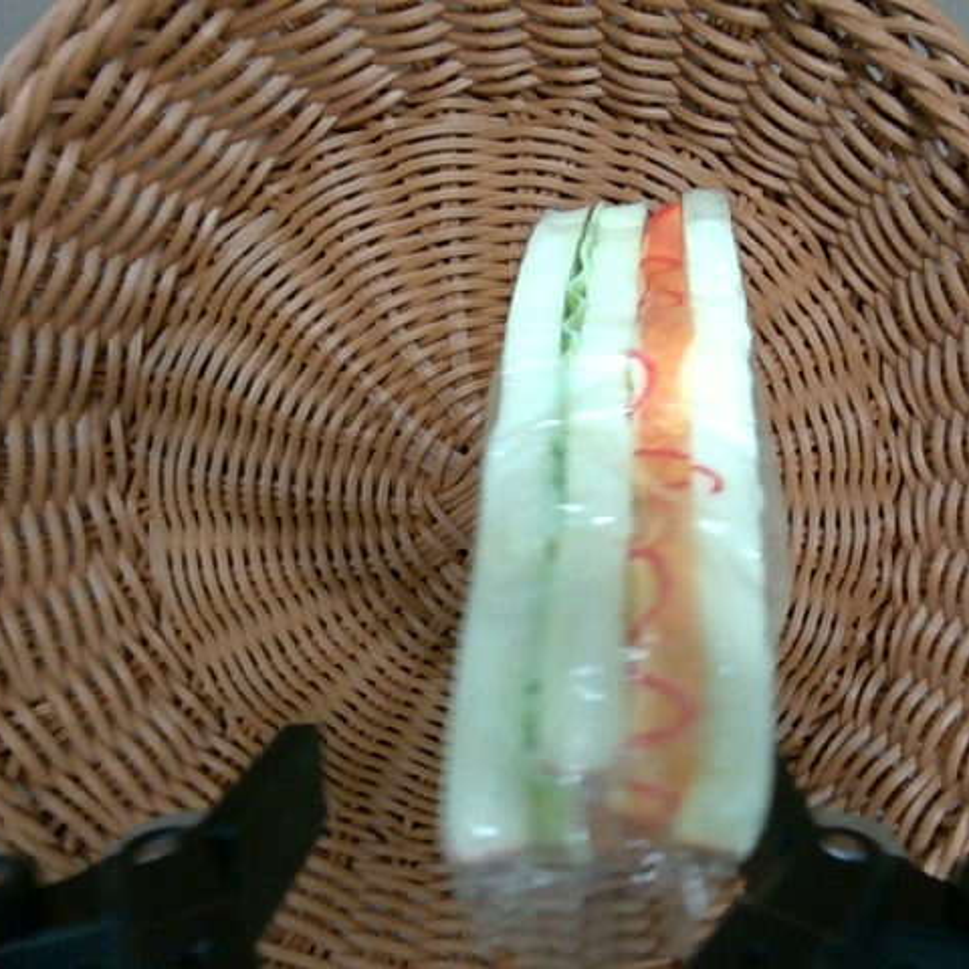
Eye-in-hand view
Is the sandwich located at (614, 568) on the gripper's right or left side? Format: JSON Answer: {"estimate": "right"}
